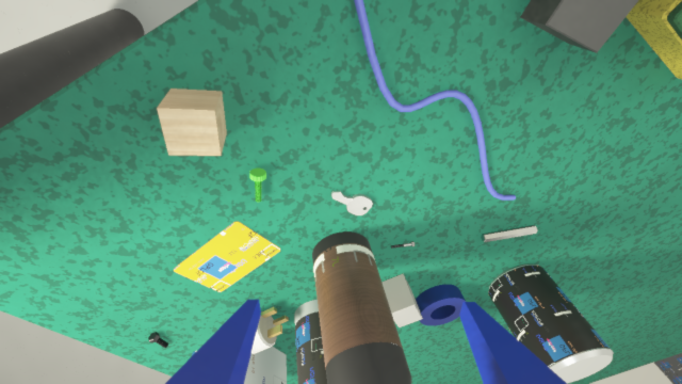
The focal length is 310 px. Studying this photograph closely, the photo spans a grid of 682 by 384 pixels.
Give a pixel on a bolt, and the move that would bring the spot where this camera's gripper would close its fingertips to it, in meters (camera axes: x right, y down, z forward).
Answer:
[258,178], offset (-0.069, -0.060, 0.089)

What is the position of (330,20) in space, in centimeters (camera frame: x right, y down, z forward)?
(-0.6, -10.0, 18.1)

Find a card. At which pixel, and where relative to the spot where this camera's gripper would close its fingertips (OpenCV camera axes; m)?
(227,257), offset (-0.114, 0.010, 0.149)

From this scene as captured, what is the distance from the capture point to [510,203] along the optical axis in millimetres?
306

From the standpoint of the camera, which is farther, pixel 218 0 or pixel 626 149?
pixel 626 149

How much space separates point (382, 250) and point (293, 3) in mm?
230

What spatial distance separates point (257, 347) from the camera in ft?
1.062

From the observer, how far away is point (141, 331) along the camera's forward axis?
0.335 m

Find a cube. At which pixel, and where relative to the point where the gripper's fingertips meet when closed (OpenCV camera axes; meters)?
(193, 122), offset (-0.092, -0.090, 0.037)

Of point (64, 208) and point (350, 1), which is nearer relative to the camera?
point (350, 1)

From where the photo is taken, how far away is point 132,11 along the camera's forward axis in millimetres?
779

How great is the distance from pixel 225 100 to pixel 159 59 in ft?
0.134

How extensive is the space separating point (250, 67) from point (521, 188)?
26.1 cm

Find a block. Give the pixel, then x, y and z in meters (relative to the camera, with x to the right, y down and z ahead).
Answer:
[579,19], at (0.137, -0.099, 0.179)

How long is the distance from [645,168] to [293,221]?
1.141ft

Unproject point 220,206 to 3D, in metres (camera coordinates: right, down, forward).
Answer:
(-0.098, 0.012, 0.250)

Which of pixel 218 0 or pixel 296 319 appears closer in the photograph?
pixel 218 0

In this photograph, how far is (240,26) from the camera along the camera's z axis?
0.574 ft

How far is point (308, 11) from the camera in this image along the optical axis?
17.6 cm

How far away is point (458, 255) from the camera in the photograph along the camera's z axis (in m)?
0.346

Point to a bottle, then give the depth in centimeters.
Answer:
(356, 315), 22.6 centimeters

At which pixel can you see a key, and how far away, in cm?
(354, 203), 26.7 cm

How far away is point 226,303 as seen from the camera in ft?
1.083
